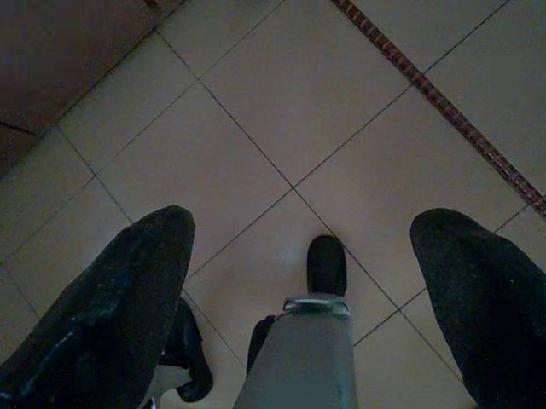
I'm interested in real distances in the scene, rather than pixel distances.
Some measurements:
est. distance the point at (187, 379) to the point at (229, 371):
9cm
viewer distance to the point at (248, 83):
69cm
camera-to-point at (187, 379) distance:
64cm
